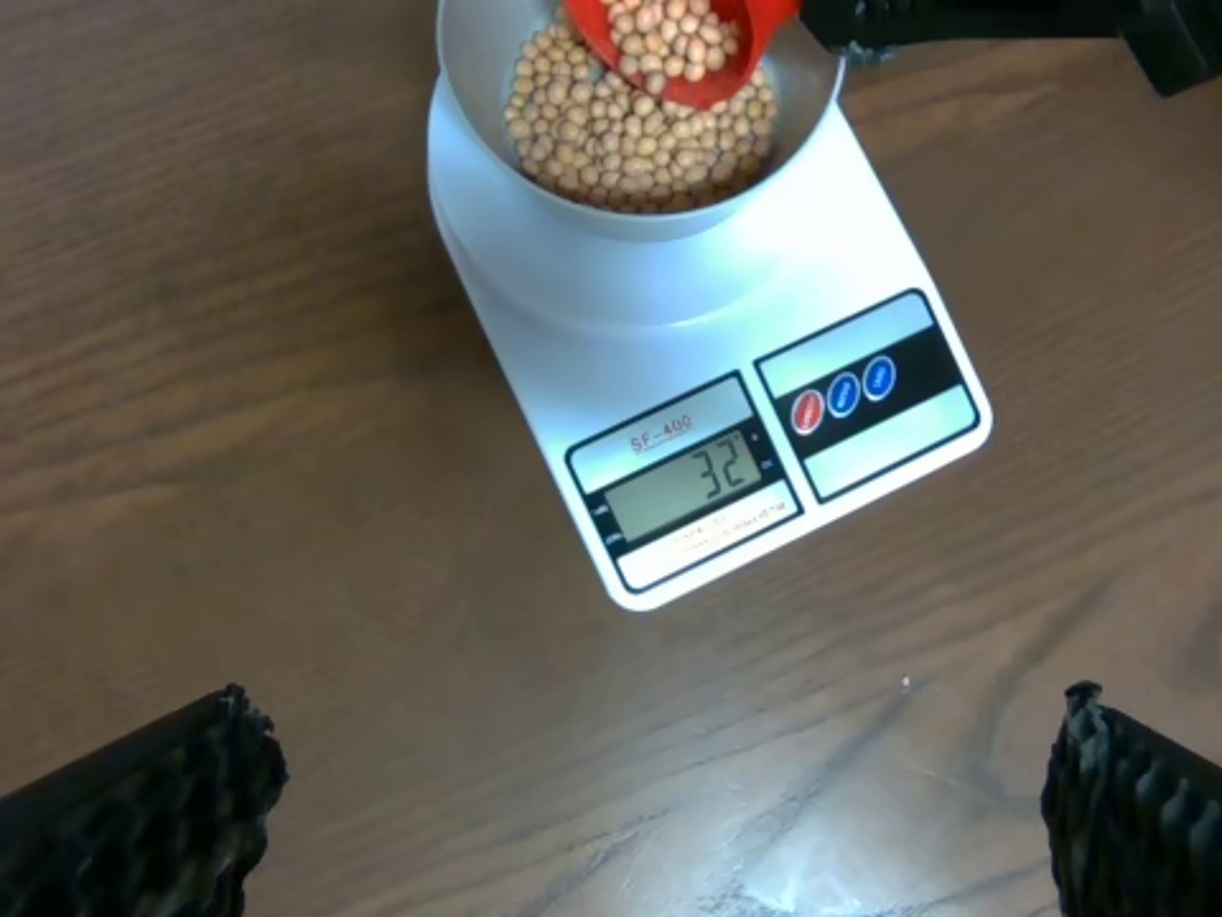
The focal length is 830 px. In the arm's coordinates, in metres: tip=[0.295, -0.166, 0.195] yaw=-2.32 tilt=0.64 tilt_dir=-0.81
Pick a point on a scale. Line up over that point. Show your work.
Scale: pixel (586, 304)
Spot straight below the gripper: (635, 656)
Error right in the picture ≈ -0.018 m
Error up in the picture ≈ 0.117 m
Picture right, in the arm's axes = (cos(yaw), sin(yaw)) = (cos(-2.32), sin(-2.32)) = (-0.681, -0.732)
Picture up, in the arm's axes = (-sin(yaw), cos(yaw)) = (0.732, -0.681)
Move = error right × picture right + error up × picture up = -0.018 × (-0.681, -0.732) + 0.117 × (0.732, -0.681) = (0.098, -0.067) m
Target = tip + move = (0.295, -0.166) + (0.098, -0.067) = (0.393, -0.233) m
Length of the move = √(0.098² + (-0.067)²) = 0.119 m
Lined up before the move (within 0.02 m)? 0.119 ≥ 0.02, so no
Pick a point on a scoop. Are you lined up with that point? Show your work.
Scoop: pixel (668, 47)
Spot straight below the gripper: (635, 656)
Error right in the picture ≈ 0.005 m
Error up in the picture ≈ 0.180 m
Picture right, in the arm's axes = (cos(yaw), sin(yaw)) = (cos(-2.32), sin(-2.32)) = (-0.681, -0.732)
Picture up, in the arm's axes = (-sin(yaw), cos(yaw)) = (0.732, -0.681)
Move = error right × picture right + error up × picture up = 0.005 × (-0.681, -0.732) + 0.180 × (0.732, -0.681) = (0.128, -0.126) m
Target = tip + move = (0.295, -0.166) + (0.128, -0.126) = (0.423, -0.292) m
Length of the move = √(0.128² + (-0.126)²) = 0.180 m
Lined up (within 0.02 m)? 0.180 ≥ 0.02, so no
